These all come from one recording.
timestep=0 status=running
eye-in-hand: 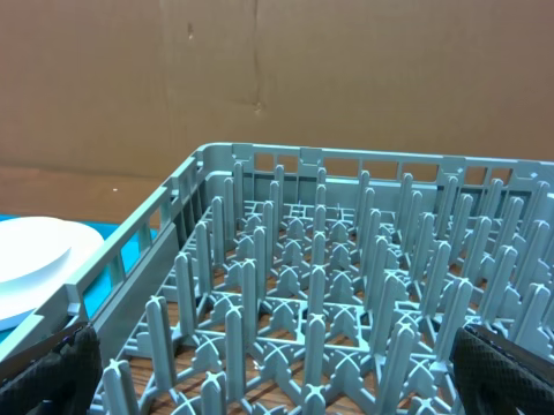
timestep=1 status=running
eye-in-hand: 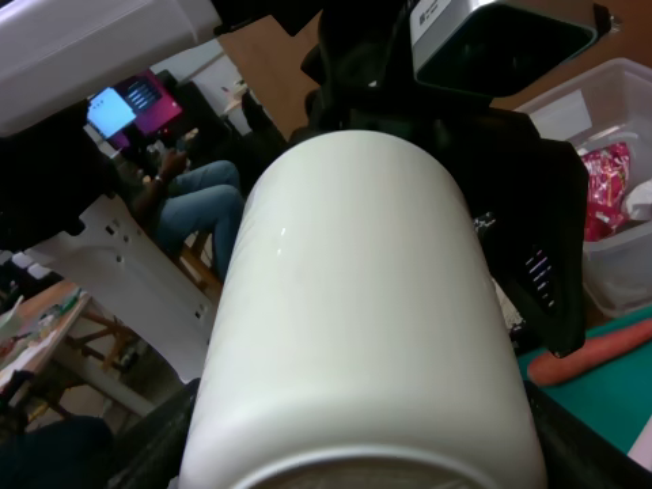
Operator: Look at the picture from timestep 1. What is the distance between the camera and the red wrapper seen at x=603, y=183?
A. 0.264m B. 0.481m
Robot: B.
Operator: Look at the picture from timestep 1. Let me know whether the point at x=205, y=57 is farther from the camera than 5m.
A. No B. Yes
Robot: A.
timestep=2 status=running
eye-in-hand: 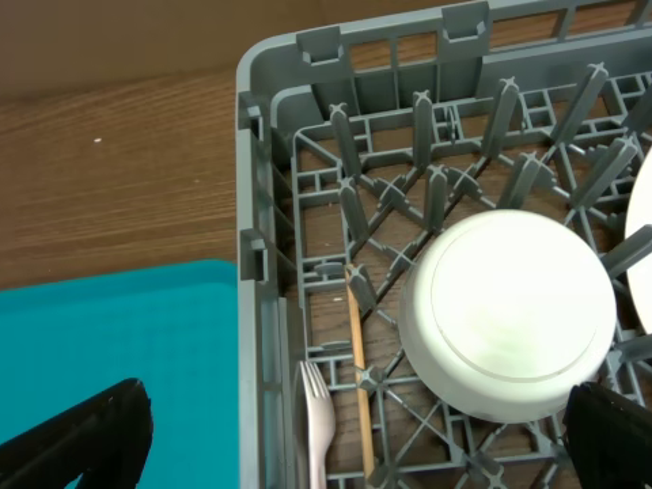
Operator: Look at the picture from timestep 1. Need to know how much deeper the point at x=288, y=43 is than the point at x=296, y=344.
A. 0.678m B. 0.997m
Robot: A.
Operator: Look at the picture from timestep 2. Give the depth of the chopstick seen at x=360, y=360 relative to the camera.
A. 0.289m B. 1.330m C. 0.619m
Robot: A.
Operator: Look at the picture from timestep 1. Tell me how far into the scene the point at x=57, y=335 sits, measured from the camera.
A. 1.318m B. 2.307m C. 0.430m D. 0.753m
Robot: A.
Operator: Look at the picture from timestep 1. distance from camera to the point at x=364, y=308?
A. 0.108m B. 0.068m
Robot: B.
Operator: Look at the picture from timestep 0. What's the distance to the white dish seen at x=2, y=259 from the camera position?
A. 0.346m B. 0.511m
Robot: A.
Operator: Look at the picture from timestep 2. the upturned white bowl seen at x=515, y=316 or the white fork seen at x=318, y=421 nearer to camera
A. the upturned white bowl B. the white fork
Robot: A.
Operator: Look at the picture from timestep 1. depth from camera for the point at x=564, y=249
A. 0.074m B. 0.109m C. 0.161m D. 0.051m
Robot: C.
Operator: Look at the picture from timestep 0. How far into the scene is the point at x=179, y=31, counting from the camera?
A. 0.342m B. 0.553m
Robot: B.
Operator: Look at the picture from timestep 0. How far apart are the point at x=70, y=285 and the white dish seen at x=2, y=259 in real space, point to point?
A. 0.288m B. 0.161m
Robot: B.
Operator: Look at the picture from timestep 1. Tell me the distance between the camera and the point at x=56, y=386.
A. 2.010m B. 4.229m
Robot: A.
